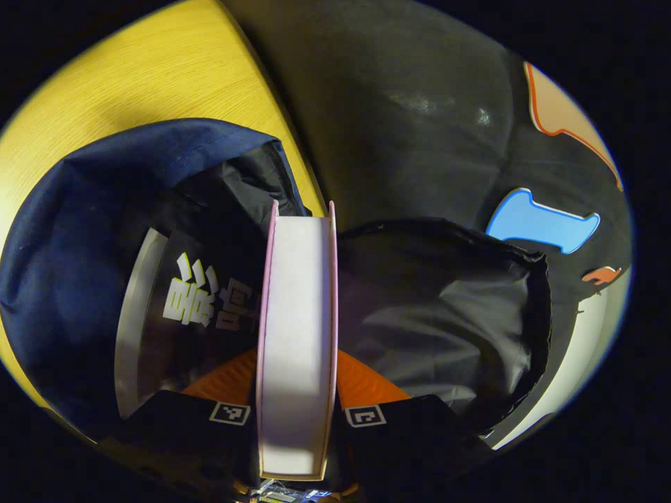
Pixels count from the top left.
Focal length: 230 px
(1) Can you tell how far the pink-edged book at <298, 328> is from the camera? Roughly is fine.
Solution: 4 in
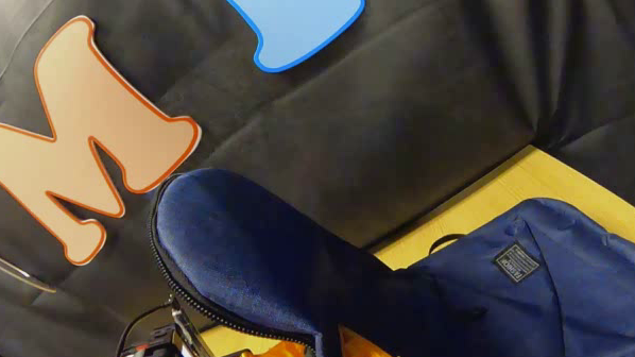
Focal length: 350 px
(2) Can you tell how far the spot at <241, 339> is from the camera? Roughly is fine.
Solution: 22 in
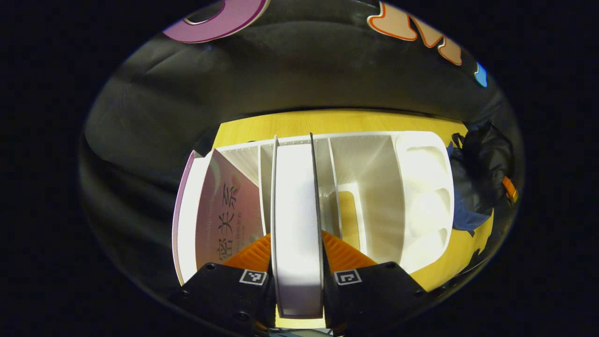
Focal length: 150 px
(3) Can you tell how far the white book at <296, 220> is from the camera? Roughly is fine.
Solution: 4 in
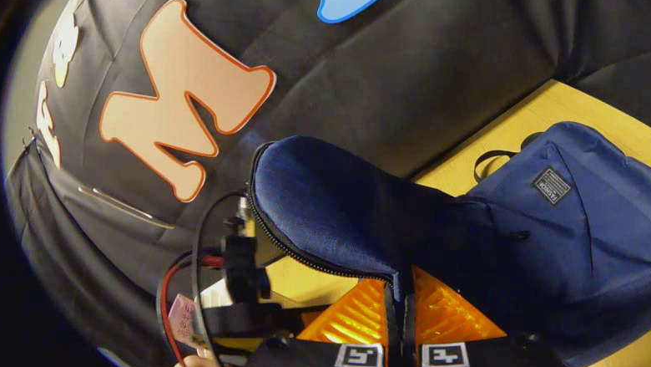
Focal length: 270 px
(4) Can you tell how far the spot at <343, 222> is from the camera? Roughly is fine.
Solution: 5 in
